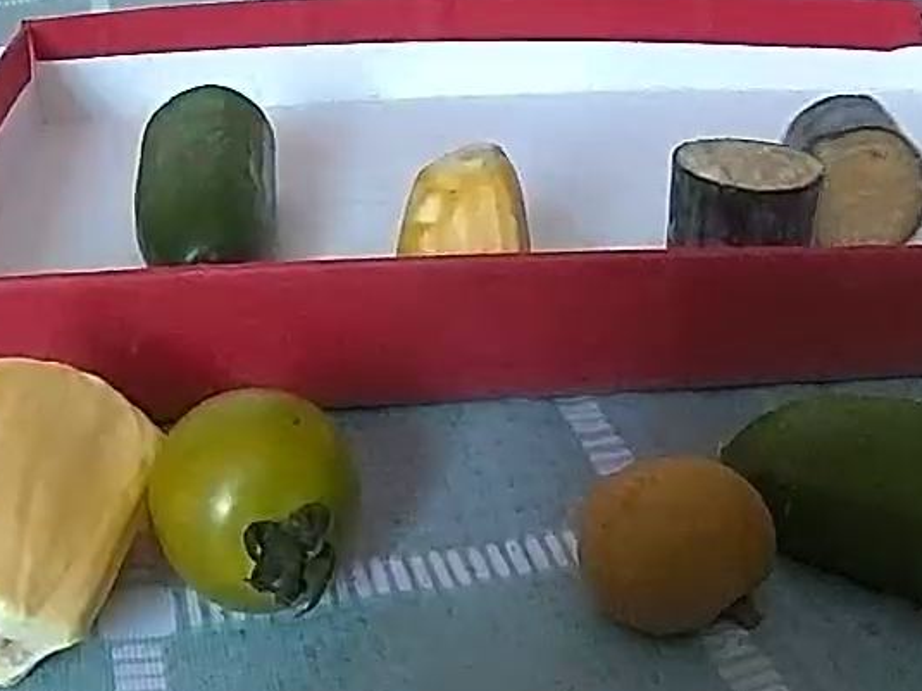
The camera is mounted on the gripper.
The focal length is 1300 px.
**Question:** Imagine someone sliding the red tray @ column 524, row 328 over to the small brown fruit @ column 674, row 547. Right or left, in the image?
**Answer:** right

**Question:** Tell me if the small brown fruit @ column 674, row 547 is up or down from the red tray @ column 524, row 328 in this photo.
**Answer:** down

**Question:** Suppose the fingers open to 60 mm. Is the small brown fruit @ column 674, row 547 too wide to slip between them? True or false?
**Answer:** false

